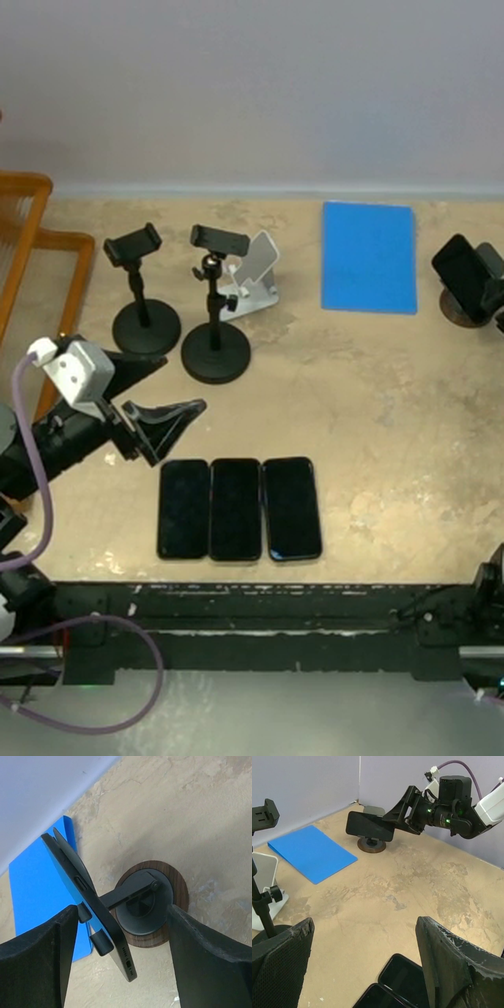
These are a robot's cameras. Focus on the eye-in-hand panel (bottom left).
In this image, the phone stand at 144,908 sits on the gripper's right.
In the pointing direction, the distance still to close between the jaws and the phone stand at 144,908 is 1.8 inches.
